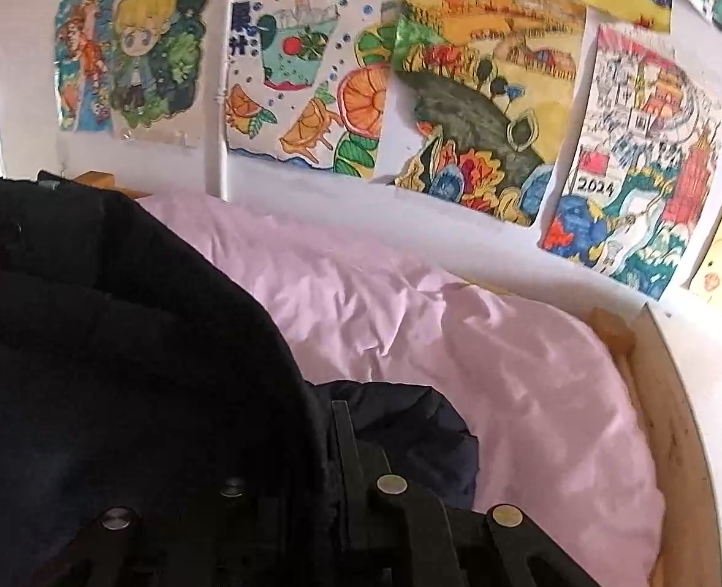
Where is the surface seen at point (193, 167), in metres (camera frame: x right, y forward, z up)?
(-0.307, 0.633, 0.243)

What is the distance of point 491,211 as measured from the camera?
1.776 feet

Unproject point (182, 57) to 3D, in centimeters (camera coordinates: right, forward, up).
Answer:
(-29.2, 51.2, 42.2)

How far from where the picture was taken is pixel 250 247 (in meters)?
0.481

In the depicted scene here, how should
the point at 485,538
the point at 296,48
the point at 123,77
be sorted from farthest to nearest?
the point at 123,77 > the point at 296,48 > the point at 485,538

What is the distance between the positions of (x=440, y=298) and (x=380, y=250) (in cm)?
11.5

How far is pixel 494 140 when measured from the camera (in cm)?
48.3

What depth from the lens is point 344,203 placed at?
0.599 m

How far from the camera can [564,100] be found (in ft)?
1.371

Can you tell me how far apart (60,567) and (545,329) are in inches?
20.02

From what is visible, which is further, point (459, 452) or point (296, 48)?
point (296, 48)

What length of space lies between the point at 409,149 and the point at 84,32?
0.738 m

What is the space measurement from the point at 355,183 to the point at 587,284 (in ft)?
1.357

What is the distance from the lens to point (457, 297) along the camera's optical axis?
19.90 inches

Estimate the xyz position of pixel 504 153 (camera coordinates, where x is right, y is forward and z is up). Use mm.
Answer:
(210, 488, 200)

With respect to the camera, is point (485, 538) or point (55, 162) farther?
point (55, 162)

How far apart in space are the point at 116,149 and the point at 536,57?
803mm

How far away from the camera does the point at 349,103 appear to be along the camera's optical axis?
50.8 centimetres

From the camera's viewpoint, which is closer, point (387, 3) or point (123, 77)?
point (387, 3)

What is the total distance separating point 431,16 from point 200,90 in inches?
15.62

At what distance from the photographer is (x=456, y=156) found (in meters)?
0.516

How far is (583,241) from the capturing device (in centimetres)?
51.4

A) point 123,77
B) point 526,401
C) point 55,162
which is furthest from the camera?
point 55,162
